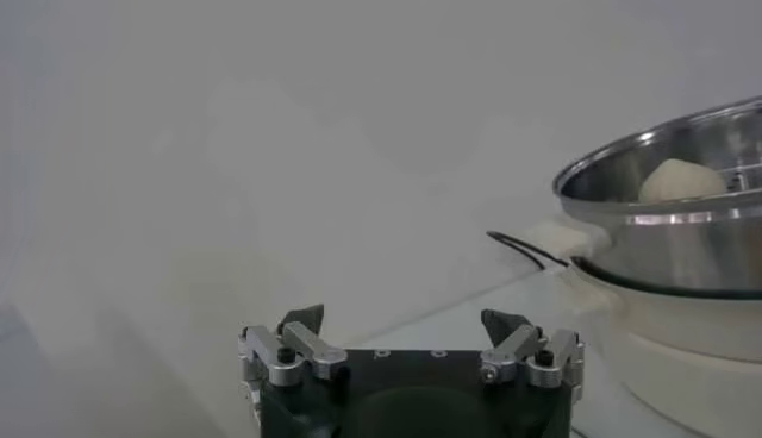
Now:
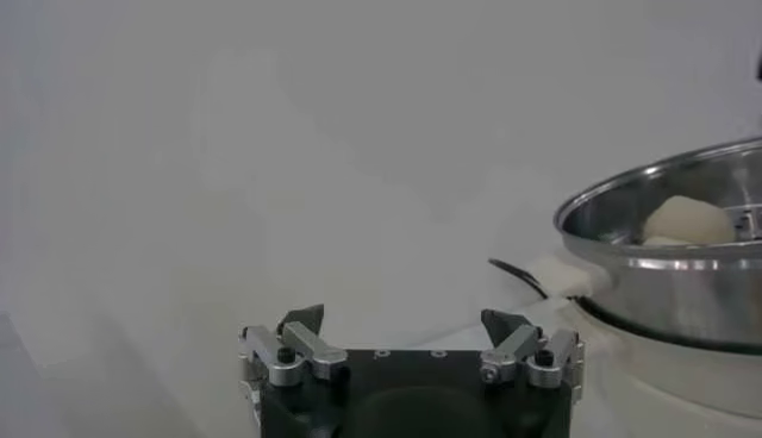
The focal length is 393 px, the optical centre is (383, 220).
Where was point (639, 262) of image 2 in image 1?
[637, 219]
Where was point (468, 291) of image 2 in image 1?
[468, 264]
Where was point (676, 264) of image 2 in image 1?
[672, 219]
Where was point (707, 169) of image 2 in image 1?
[700, 133]
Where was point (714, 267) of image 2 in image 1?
[708, 218]
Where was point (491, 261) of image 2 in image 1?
[489, 233]
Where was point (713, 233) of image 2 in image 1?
[706, 194]
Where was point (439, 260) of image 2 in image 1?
[439, 234]
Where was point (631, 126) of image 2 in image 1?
[625, 97]
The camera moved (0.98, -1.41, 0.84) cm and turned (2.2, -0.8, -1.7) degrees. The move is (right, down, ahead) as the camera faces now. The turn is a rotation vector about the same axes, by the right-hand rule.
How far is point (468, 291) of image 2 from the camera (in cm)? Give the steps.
In image 1: (468, 264)
Lens distortion: small
With the camera's turn undone = (468, 264) rotated by (-2.2, 0.8, 1.7) degrees = (473, 282)
Disparity in y = 282 − 291 = -9 px, too small to triangulate
Depth by eye ≈ 68.3 cm
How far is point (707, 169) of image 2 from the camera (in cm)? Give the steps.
In image 1: (700, 133)
Lens distortion: small
With the camera's turn undone = (700, 133) rotated by (-2.2, 0.8, 1.7) degrees = (709, 157)
Disparity in y = 157 − 169 = -12 px
Pixels from centre = 157 − 220 = -63 px
Depth = (focal length × move down − pixels from centre × move ahead) ÷ disparity = (393 × (-1.41) − (-63) × 0.84) ÷ (-12) = (-554.13 − (-52.92)) ÷ (-12) = -501.21 ÷ (-12) = 41.8 cm
